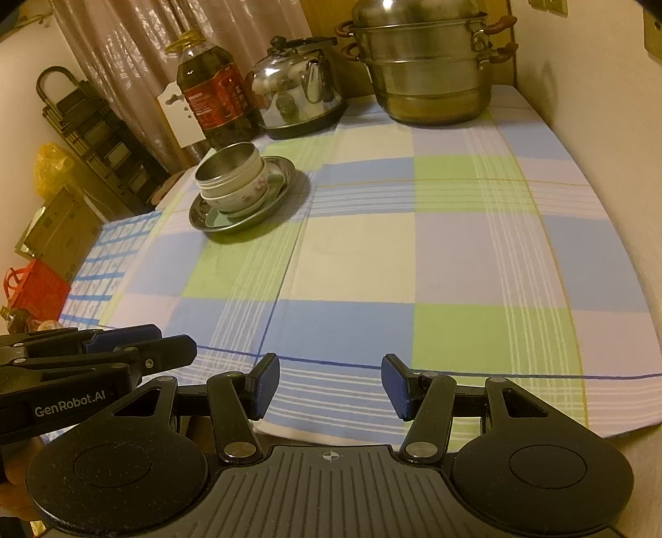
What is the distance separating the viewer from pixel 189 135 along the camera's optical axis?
149.9cm

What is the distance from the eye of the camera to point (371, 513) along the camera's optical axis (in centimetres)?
4.0

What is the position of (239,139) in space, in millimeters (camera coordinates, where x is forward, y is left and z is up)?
(722, 235, 382)

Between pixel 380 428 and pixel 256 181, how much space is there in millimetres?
394

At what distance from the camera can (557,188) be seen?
1.147ft

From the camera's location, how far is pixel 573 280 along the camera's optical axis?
0.269 meters

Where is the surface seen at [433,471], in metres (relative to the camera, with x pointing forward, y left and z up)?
(0.049, -0.020, -0.036)

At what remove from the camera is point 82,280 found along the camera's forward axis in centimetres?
122.0

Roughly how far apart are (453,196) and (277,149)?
0.434 m

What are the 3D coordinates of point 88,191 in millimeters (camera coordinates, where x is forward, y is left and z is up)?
(1566, 1640, 642)

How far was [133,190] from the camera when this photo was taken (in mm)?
1963

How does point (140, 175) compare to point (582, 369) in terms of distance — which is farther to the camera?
point (140, 175)

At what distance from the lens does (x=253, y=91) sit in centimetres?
60.9

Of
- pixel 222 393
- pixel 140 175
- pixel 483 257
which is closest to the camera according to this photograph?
pixel 222 393

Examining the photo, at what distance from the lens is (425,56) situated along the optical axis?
1.328 ft

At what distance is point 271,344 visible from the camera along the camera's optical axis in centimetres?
34.8

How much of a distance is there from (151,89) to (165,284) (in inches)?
74.23

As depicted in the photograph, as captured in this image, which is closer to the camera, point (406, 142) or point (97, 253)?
point (406, 142)

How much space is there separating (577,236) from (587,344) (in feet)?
0.496

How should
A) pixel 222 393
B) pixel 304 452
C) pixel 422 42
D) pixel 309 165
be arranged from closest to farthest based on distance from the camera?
pixel 304 452
pixel 222 393
pixel 422 42
pixel 309 165

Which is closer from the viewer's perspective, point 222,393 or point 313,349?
point 222,393

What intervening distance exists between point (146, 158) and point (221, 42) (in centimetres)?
122.5

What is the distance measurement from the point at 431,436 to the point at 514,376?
236mm
